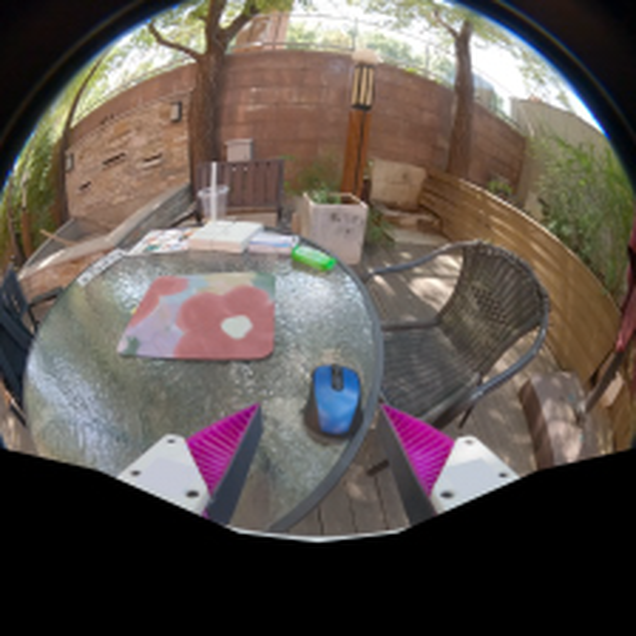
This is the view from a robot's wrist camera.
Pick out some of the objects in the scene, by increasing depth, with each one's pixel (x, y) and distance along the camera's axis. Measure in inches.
1. blue computer mouse: [333, 407]; 9.3 in
2. floral mouse pad: [222, 316]; 14.3 in
3. green object: [302, 254]; 19.4 in
4. open book: [225, 237]; 20.5 in
5. clear plastic cup: [214, 200]; 22.4 in
6. black wicker chair: [435, 367]; 30.4 in
7. brown wooden bench: [256, 188]; 44.6 in
8. white square planter: [342, 228]; 68.8 in

